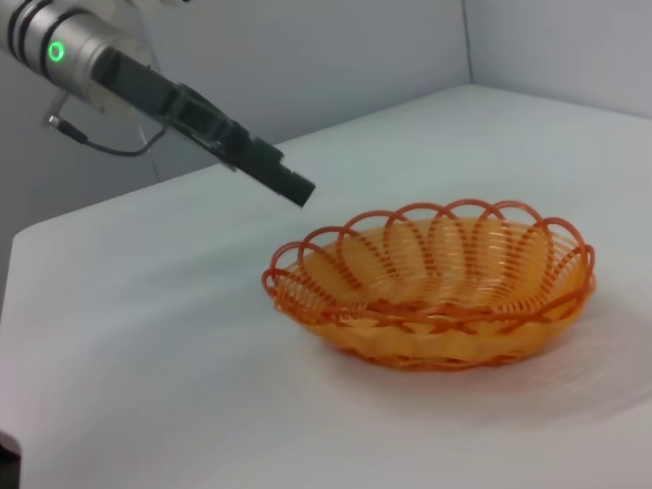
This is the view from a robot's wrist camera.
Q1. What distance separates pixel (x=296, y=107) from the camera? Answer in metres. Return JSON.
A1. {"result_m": 0.666}

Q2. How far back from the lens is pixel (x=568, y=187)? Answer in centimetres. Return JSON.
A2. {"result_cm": 41.1}

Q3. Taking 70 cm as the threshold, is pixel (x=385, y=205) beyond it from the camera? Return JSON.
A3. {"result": false}

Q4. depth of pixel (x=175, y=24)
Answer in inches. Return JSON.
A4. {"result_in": 23.9}

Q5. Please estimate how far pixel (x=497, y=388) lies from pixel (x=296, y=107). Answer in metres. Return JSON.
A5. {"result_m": 0.460}

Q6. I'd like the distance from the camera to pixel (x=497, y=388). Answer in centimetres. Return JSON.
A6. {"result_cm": 25.8}

